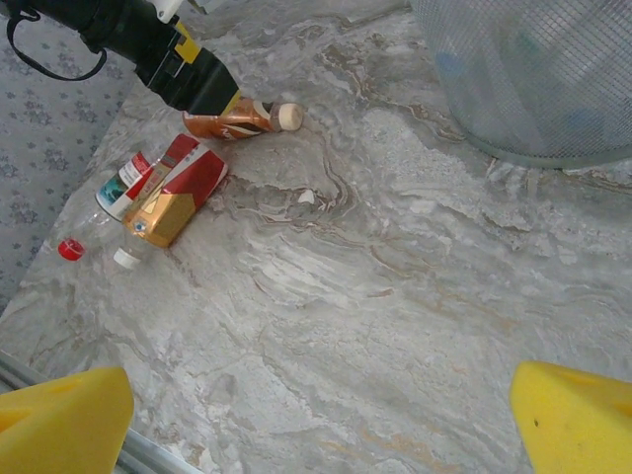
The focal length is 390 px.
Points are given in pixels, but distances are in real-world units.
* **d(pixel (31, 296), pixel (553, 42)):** 75 centimetres.
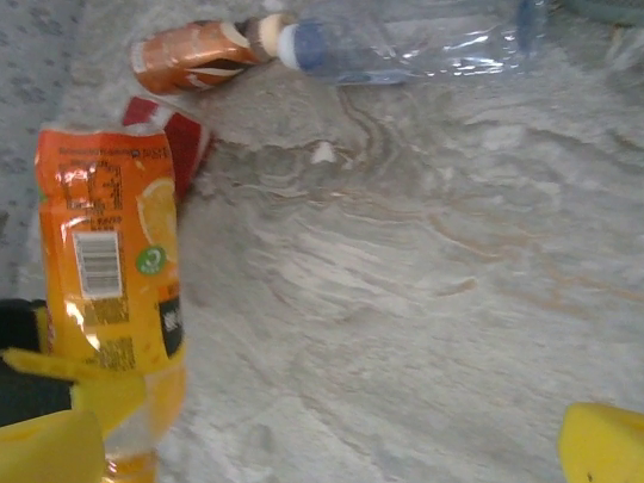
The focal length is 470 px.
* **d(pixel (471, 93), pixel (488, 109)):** 2 centimetres.
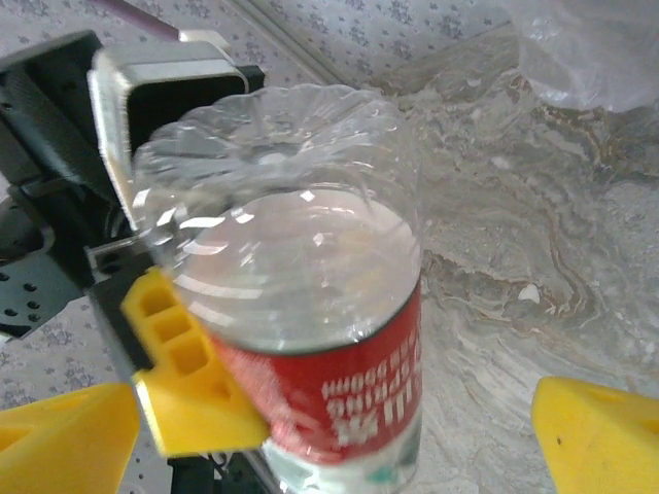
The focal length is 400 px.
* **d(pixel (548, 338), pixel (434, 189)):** 26 centimetres.
